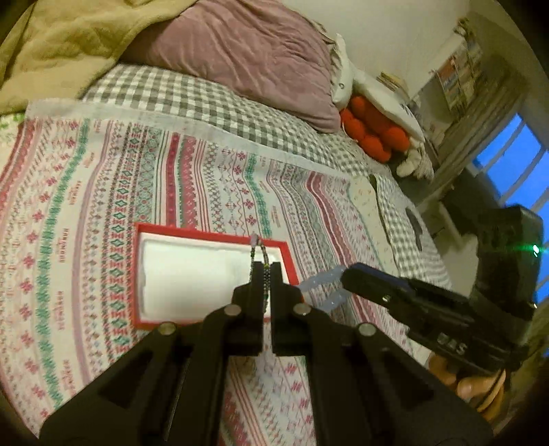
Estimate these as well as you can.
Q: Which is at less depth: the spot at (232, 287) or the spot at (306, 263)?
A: The spot at (232, 287)
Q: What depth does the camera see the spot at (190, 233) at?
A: 20.0 centimetres
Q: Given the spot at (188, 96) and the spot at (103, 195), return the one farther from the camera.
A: The spot at (188, 96)
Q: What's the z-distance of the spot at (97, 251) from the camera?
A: 17.1 centimetres
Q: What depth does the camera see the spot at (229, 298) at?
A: 20.0 centimetres
